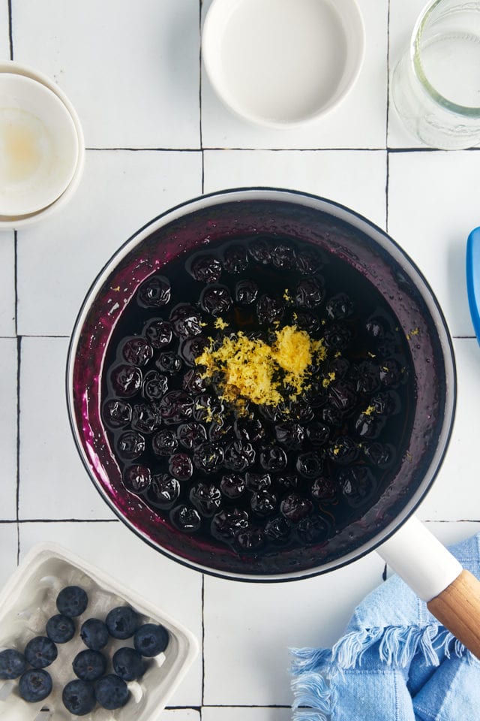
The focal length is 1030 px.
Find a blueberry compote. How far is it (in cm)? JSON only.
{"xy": [264, 423], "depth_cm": 49.5}
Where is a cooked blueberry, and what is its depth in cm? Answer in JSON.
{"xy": [356, 485], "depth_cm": 48.9}
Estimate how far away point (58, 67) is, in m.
0.552
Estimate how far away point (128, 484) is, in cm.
49.4
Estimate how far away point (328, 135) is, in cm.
54.9
